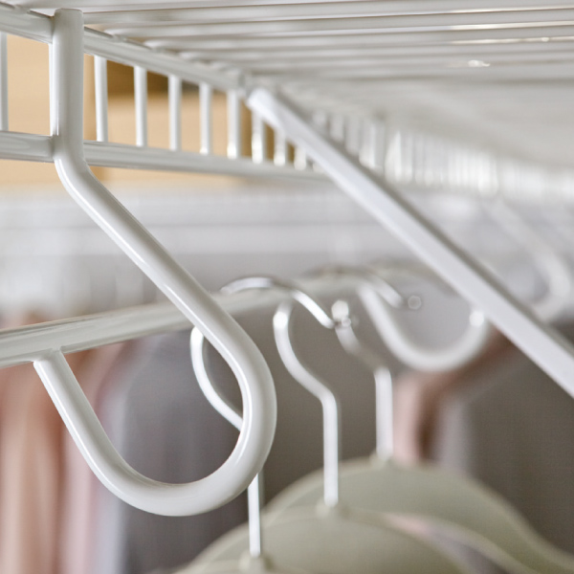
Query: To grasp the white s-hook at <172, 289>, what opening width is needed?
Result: Something like 45 millimeters.
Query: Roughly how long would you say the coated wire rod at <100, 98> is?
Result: around 24 millimeters
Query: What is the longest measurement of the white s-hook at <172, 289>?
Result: 126 millimeters, roughly.
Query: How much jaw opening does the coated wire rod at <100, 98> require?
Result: 3 millimeters wide.
